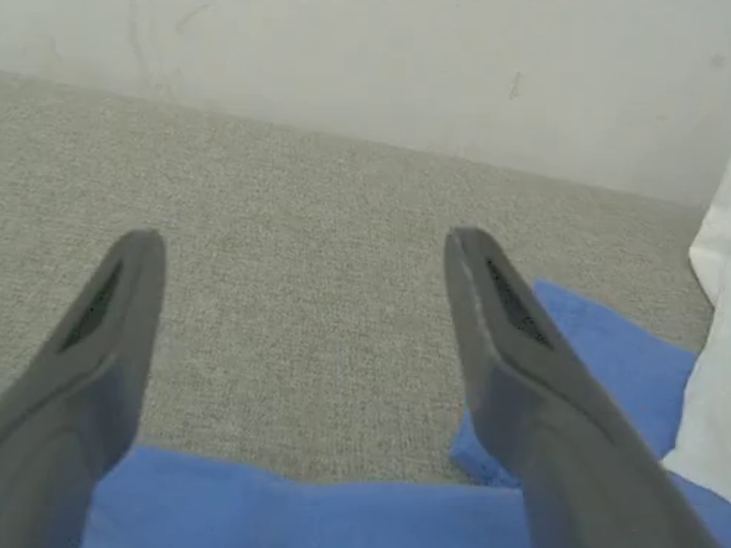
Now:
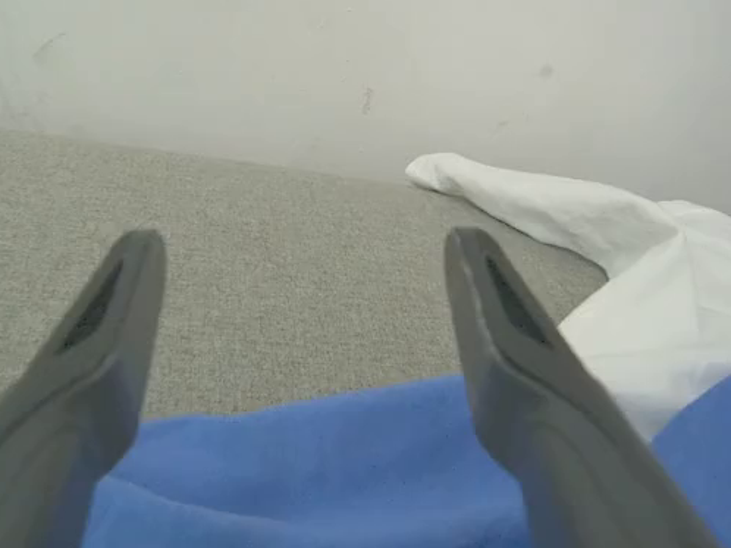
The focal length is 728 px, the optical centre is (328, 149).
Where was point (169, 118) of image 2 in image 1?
[305, 96]
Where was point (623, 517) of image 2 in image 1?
on the gripper
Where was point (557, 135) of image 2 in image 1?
[719, 133]
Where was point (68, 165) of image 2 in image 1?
[221, 140]
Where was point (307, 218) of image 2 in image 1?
[471, 210]
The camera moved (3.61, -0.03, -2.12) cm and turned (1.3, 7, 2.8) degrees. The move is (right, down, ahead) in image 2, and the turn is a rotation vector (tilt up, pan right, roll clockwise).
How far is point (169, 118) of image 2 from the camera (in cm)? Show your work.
In image 1: (305, 96)
Lens distortion: small
Without the rotation = (305, 96) rotated by (-1.3, -7, -2.8) degrees = (213, 115)
Disparity in x = 213 - 169 = 44 px
Pixels from centre = 213 - 328 = -115 px
Depth = (focal length * move right - pixels from centre * move ahead) / disparity = (728 * 3.61 - (-115) * (-2.12)) / 44 = (2628.08 - 243.8) / 44 = 2384.28 / 44 = 54.2 cm
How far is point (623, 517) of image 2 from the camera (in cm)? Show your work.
In image 1: it moves with the camera, so can't triangulate
Depth by eye ~ 6.3 cm
